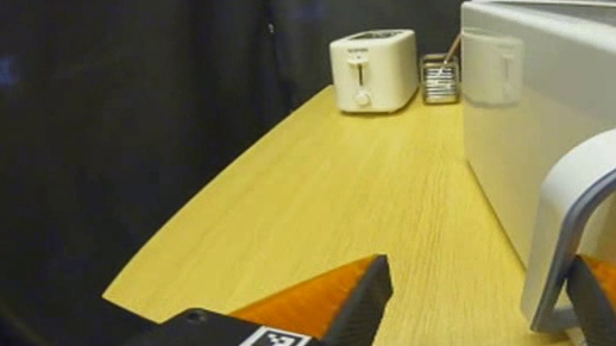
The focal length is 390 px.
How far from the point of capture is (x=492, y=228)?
31.4cm

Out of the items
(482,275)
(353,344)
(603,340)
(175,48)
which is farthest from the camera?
(175,48)

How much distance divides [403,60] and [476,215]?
1.300ft

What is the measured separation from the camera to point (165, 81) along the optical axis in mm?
713

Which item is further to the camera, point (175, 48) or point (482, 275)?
point (175, 48)

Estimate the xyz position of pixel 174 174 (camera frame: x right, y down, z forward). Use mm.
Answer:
(-291, 11, 775)

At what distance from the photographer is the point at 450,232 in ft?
1.078

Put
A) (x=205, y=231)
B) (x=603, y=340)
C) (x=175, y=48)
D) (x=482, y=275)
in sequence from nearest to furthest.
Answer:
(x=603, y=340), (x=482, y=275), (x=205, y=231), (x=175, y=48)

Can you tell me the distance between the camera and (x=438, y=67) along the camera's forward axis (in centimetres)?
64.6

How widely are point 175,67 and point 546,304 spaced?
76.0 cm

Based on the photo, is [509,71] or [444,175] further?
[444,175]

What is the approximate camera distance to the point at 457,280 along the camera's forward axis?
0.274m

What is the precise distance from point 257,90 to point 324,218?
1.994ft

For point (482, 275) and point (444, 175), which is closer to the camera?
point (482, 275)

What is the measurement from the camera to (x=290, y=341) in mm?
87

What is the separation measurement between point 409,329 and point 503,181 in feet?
0.499

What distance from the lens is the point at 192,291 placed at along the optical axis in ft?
1.093

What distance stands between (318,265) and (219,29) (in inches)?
25.73

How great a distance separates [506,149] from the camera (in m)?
0.253

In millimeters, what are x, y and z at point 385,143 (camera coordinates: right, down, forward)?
(111, -48, 533)

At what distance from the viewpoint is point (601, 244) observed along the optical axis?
124 millimetres

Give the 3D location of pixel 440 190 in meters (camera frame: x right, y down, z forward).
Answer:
(0.142, 0.023, 0.393)

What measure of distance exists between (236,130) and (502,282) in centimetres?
74.6
